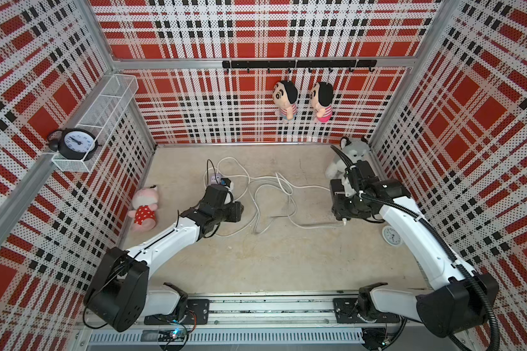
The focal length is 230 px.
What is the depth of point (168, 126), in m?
1.193
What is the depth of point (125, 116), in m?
1.044
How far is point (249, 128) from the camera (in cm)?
123.7
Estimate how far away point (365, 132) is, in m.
1.231
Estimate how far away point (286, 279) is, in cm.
81.8
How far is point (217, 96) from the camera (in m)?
1.062
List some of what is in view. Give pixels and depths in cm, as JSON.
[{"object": "green circuit board", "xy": [181, 334], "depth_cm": 69.7}, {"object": "pink skirt hanging doll", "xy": [321, 96], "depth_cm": 94.2}, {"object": "white wire shelf basket", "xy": [117, 96], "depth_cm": 80.4}, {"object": "blue shorts hanging doll", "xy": [285, 94], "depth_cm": 92.6}]
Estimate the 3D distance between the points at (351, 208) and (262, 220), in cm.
39.5
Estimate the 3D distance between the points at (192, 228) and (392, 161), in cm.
100.2
